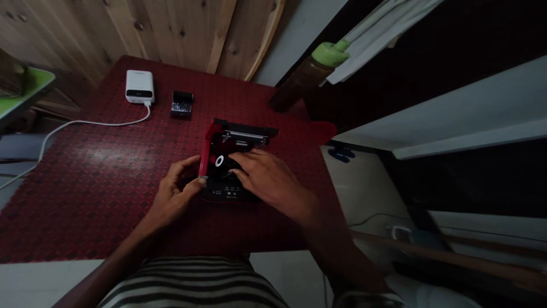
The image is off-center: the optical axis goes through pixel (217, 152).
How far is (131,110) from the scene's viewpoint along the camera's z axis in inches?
14.72

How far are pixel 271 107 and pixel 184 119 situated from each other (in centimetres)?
32.7

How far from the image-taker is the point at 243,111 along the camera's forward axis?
0.47m

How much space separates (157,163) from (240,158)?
20.9 centimetres

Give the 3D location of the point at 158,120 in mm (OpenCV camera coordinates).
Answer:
(-163, -119, 381)

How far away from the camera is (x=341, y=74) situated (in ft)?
2.02

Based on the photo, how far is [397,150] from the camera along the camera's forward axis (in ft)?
5.60

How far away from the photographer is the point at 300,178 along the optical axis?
39.8 centimetres

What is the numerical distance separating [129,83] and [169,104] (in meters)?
0.12

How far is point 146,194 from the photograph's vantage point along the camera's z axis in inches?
11.47

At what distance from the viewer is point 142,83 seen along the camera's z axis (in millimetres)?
382

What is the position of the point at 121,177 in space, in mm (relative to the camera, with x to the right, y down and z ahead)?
(-207, 72, 296)

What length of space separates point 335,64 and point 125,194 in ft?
2.05

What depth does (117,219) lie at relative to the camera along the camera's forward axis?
0.26 m

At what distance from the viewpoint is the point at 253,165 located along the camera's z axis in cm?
19.6

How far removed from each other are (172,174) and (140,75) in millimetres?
402

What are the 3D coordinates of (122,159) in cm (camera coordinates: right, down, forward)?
(-21.4, 2.2, 31.0)
